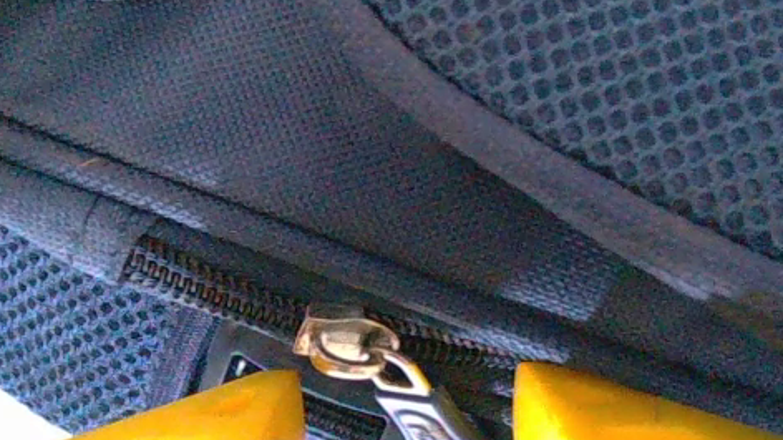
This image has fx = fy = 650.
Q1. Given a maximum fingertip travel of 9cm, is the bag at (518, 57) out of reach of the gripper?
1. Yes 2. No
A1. 2. No

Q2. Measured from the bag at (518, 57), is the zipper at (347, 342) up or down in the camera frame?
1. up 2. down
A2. 2. down

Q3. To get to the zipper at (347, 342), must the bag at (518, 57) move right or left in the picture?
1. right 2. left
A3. 2. left

